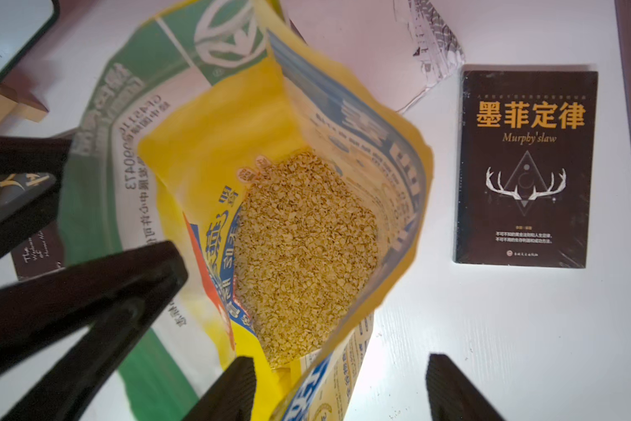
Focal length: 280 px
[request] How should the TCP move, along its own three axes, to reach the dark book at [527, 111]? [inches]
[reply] 8.4 inches right, then 1.6 inches up, then 10.8 inches forward
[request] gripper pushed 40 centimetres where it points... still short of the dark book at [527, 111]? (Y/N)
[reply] N
